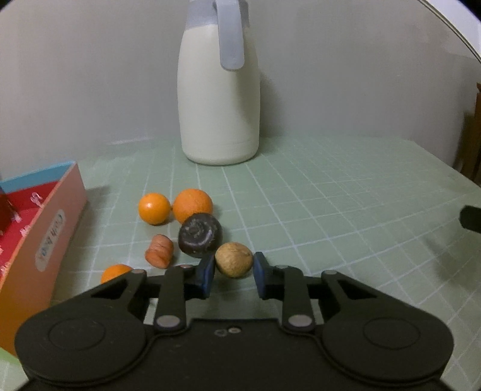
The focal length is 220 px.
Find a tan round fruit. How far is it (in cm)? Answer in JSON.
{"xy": [234, 263], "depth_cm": 14.0}
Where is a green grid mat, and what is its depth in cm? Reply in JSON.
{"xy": [330, 210], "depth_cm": 23.9}
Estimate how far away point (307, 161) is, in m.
0.35
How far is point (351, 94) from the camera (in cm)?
45.9
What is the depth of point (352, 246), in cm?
18.9
